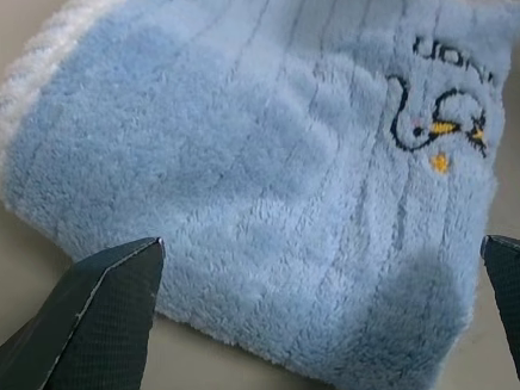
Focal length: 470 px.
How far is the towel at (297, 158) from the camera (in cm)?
11.6
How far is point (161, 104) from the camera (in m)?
0.107
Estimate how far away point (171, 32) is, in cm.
12.1
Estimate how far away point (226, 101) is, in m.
0.122
